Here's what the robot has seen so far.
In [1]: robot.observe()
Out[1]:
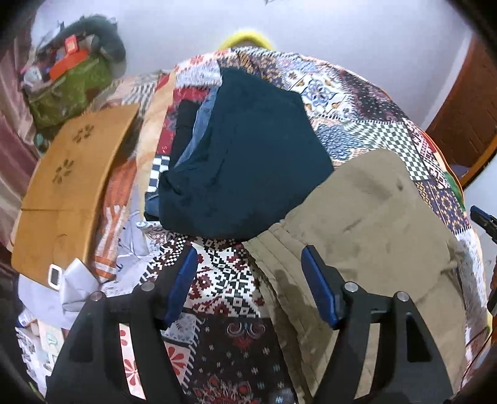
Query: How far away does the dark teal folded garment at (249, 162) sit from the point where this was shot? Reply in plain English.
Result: The camera is separated from the dark teal folded garment at (249, 162) by 26.0 cm.
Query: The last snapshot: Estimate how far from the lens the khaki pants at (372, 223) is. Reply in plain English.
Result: Along the camera's viewing axis, the khaki pants at (372, 223) is 17.2 cm out.
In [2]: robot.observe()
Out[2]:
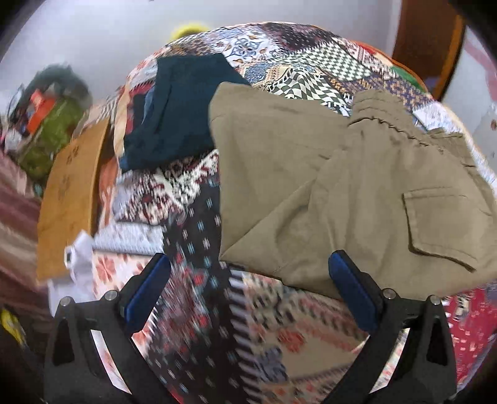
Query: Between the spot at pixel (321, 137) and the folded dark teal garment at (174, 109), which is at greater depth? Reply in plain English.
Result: As for the spot at pixel (321, 137) and the folded dark teal garment at (174, 109), the farther away is the folded dark teal garment at (174, 109).
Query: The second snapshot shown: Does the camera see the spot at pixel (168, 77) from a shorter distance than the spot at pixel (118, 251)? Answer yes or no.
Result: no
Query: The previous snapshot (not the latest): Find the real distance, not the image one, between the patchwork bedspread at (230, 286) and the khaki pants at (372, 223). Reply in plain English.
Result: The vector from the patchwork bedspread at (230, 286) to the khaki pants at (372, 223) has a length of 17.2 cm.
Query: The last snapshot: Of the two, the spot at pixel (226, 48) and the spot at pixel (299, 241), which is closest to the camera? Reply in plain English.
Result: Of the spot at pixel (226, 48) and the spot at pixel (299, 241), the shallower in depth is the spot at pixel (299, 241).
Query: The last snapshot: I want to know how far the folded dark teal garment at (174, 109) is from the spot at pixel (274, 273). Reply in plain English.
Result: The actual distance between the folded dark teal garment at (174, 109) and the spot at pixel (274, 273) is close to 32.6 cm.
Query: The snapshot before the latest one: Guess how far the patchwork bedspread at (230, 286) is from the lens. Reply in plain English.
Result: The patchwork bedspread at (230, 286) appears at a camera distance of 19.9 cm.
